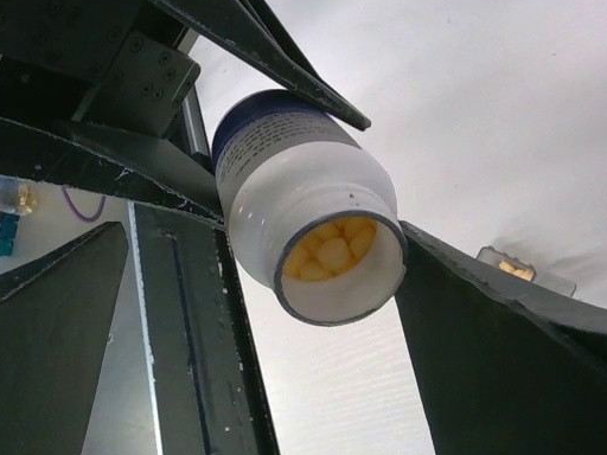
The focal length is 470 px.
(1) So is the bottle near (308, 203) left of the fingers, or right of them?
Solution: Looks like right.
